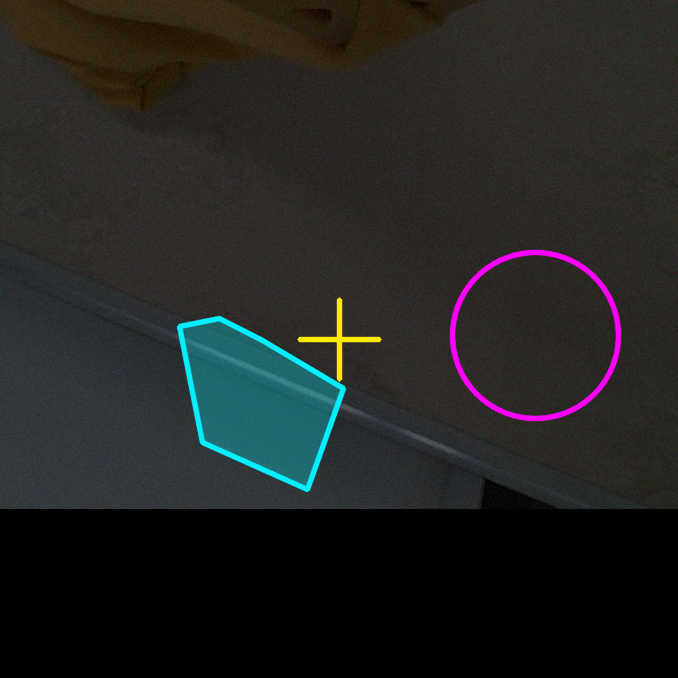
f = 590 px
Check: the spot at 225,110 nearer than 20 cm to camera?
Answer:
no
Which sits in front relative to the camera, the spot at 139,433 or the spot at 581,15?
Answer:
spot at 581,15
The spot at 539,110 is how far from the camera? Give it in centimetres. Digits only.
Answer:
33.8
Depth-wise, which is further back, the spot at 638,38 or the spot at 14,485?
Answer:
spot at 14,485
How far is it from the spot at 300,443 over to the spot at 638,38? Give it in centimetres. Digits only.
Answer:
44.6
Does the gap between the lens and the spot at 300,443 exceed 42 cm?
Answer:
yes
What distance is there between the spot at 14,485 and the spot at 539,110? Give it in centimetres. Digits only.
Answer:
48.3
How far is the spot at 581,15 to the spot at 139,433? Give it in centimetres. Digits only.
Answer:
48.7
